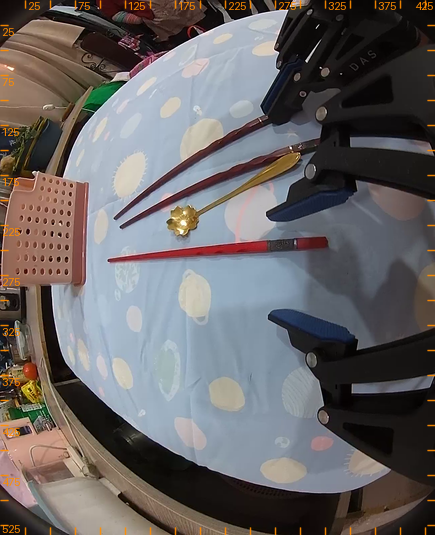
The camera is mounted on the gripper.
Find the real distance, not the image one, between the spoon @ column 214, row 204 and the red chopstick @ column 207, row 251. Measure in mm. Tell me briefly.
approx 39 millimeters
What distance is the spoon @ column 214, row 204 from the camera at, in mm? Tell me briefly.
The spoon @ column 214, row 204 sits about 161 millimeters away.
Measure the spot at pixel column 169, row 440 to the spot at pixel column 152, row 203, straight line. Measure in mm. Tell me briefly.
282 millimeters
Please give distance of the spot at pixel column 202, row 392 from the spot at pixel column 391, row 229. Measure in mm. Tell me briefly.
197 millimeters
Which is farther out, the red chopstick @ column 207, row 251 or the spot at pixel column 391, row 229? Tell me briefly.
That would be the red chopstick @ column 207, row 251.
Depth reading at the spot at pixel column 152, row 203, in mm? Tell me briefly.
199 millimeters, roughly.
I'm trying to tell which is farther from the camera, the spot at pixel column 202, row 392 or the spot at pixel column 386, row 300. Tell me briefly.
Probably the spot at pixel column 202, row 392.
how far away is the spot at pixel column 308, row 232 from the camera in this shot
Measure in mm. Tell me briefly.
125 millimeters.
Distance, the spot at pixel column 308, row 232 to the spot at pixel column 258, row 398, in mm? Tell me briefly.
Roughly 128 millimeters in a straight line.
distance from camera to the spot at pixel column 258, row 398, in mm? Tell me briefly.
Around 135 millimeters.
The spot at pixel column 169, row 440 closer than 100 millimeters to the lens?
no
